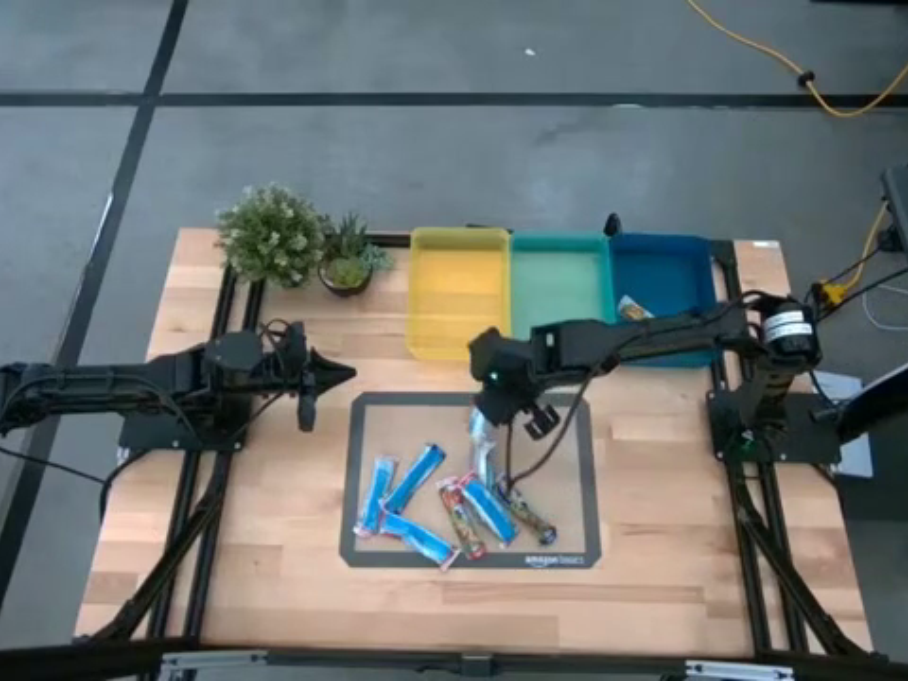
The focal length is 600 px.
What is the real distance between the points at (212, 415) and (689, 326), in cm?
70.3
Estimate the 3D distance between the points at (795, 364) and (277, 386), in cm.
70.3
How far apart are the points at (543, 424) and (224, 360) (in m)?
0.465
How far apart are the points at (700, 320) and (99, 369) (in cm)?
79.6
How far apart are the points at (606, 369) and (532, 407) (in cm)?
18.6
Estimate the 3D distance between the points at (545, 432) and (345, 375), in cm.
32.9
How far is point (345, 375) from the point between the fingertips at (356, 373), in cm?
2.6
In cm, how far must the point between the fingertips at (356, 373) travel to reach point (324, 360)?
5.7
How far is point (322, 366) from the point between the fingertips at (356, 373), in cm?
5.7
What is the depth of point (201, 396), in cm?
86.5
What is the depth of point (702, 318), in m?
0.694
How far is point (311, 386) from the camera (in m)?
0.922
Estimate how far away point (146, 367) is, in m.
0.856
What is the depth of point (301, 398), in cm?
89.4
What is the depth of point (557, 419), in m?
0.921
